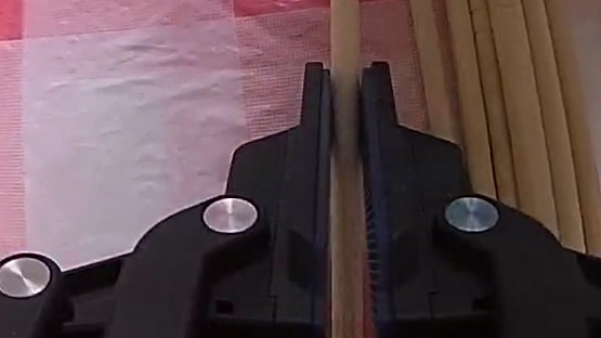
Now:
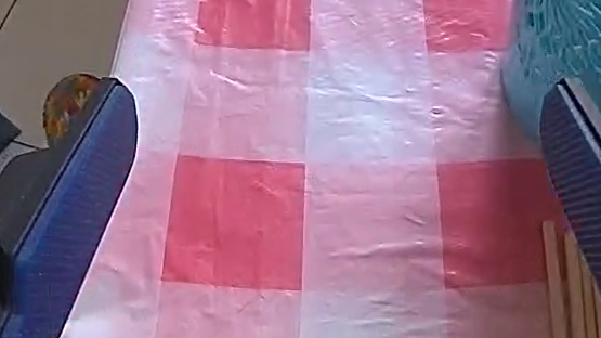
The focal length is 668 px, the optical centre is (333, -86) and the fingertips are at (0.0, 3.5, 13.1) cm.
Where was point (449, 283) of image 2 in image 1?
[242, 7]
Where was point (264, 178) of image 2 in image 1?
out of view
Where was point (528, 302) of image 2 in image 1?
[381, 34]
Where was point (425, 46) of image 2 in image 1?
out of view
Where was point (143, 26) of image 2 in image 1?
out of view
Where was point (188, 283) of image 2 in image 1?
out of view
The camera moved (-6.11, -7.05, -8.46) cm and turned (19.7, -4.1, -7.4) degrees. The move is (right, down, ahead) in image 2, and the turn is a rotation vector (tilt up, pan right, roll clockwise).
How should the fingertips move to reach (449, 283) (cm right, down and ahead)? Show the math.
Match in image 1: (242, 7)
Lens distortion: too large to triangulate
Depth by eye ≈ 22.5 cm
Right of the camera ≈ 4.5 cm
Down from the camera ≈ 14.1 cm
From the fingertips = (right, down, depth) − fingertips = (4.5, 14.1, 22.5) − (0.0, 3.5, 13.1) = (4.5, 10.6, 9.4) cm
Between the fingers? no
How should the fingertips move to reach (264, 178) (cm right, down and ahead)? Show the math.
Match in image 1: out of view, so can't triangulate
Depth by eye ≈ 25.6 cm
Right of the camera ≈ -2.8 cm
Down from the camera ≈ 10.7 cm
From the fingertips = (right, down, depth) − fingertips = (-2.8, 10.7, 25.6) − (0.0, 3.5, 13.1) = (-2.8, 7.2, 12.5) cm
Between the fingers? no
